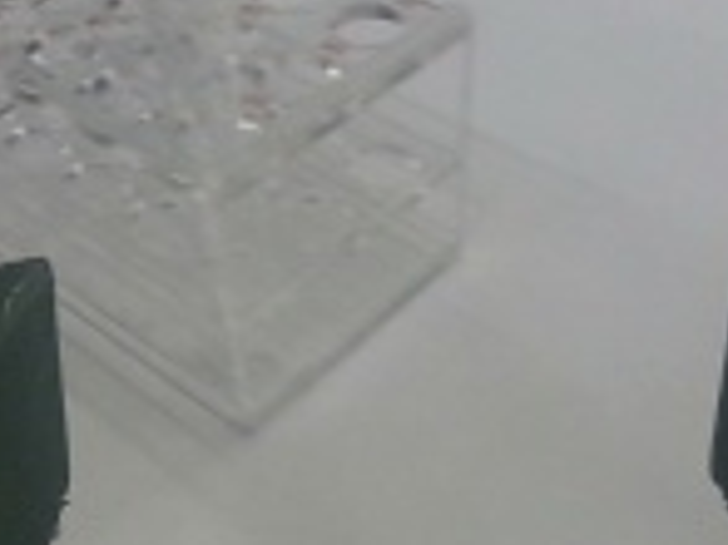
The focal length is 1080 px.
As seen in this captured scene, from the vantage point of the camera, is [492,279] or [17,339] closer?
[17,339]

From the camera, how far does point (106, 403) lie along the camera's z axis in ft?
0.841

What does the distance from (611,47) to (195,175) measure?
7.73 inches

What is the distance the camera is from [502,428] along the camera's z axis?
0.248 meters

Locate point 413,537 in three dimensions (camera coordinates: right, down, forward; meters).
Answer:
(0.010, 0.057, 0.228)

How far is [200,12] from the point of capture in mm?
250

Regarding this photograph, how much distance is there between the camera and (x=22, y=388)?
0.090 meters

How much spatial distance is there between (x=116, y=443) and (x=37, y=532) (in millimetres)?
160

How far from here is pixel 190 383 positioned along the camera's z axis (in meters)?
0.259

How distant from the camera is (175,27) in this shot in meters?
0.246

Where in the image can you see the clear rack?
(185, 121)

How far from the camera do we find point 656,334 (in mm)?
268

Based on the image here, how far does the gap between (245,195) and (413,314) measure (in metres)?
0.080

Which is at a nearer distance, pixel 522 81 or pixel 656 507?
pixel 656 507

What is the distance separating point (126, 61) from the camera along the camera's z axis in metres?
0.237

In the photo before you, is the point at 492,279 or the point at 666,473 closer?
the point at 666,473

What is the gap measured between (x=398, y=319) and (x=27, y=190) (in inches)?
4.04

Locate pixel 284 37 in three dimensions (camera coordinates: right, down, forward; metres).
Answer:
(-0.018, -0.051, 0.240)
